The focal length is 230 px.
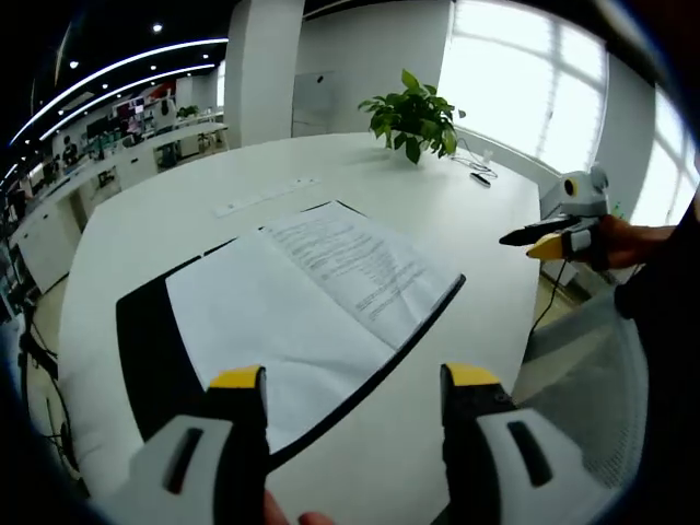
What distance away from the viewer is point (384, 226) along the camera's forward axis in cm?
42.5

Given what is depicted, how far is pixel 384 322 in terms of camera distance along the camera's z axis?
0.857 feet

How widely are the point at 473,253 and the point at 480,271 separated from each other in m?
0.06

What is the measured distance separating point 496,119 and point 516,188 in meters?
1.36

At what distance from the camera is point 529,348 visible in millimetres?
259

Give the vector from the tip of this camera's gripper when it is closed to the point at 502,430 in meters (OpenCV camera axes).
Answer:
(0.041, -0.008, -0.072)

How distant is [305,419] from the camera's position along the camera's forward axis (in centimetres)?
17.3

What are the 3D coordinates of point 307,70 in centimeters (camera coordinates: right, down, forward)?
(-67.1, -287.2, 251.1)

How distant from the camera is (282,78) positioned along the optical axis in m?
2.07

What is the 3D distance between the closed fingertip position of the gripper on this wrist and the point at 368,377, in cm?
11.1

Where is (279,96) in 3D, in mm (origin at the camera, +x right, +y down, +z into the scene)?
(-918, -2075, 2233)

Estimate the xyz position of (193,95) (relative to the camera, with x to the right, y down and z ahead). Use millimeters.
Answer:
(-4395, -4595, 3892)

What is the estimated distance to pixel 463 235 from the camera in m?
0.46

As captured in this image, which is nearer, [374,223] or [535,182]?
[374,223]

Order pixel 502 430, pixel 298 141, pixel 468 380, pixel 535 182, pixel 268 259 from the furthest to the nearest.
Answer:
pixel 535 182, pixel 298 141, pixel 268 259, pixel 468 380, pixel 502 430

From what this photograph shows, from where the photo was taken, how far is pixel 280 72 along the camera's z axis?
1.99 m

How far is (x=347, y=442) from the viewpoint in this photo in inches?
6.45

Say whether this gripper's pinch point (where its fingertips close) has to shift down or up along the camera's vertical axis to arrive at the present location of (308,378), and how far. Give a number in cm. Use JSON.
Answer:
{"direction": "down", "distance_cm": 5.6}

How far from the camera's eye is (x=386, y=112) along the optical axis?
73.3 centimetres

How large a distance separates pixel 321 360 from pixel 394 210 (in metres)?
0.38

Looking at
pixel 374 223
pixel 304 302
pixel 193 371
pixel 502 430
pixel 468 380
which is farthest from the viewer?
pixel 374 223

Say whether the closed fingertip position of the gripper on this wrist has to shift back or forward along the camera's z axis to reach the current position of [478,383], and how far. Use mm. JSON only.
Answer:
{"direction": "back", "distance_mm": 38}

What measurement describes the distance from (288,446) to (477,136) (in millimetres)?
2561

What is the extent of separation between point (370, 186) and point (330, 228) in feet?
0.84

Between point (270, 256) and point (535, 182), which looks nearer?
point (270, 256)

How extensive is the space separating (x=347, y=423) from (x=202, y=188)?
0.65 meters

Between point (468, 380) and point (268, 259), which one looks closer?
point (468, 380)
